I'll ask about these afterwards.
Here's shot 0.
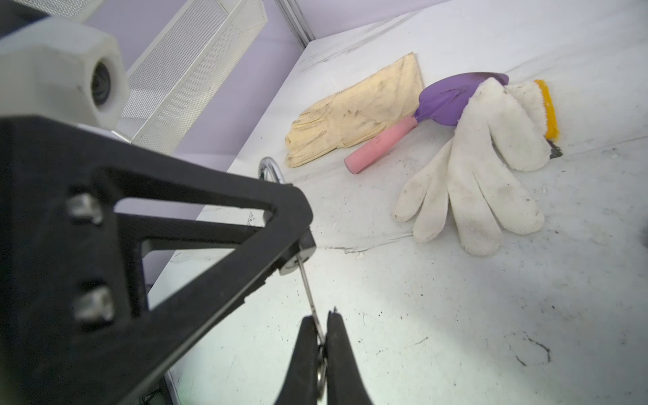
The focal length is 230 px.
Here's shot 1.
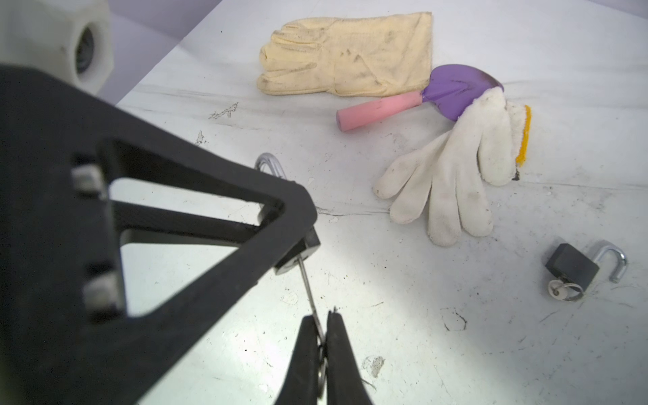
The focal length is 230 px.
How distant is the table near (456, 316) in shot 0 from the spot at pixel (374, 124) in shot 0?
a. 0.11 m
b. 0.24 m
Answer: b
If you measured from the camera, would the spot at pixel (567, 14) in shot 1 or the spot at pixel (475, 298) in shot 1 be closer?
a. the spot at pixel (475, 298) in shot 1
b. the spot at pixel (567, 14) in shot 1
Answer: a
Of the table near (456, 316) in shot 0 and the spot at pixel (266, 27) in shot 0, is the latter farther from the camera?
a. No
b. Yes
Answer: b
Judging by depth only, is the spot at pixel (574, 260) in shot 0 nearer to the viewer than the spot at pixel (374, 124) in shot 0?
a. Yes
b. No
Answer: a
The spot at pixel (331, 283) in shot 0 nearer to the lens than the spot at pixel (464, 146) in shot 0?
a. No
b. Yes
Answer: a
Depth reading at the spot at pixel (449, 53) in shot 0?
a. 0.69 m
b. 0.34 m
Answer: b
